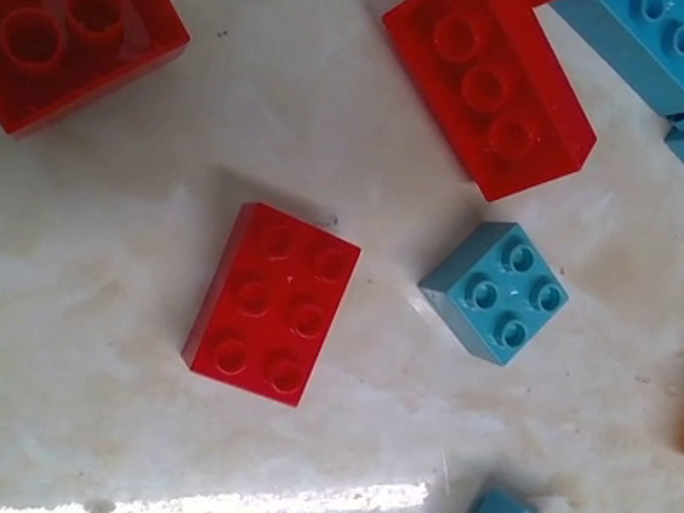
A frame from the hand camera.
Measured across, the red six-stud plastic brick seen at (272, 303) comes to 3.3 centimeters.
The depth of the red six-stud plastic brick seen at (272, 303) is 18.1 centimeters.
The small blue four-stud brick seen at (495, 291) lies at roughly 20.0 centimeters from the camera.
Along its longest axis, the red six-stud plastic brick seen at (272, 303) measures 4.7 centimeters.
The red six-stud plastic brick seen at (272, 303) and the small blue four-stud brick seen at (495, 291) are 6.6 centimeters apart.
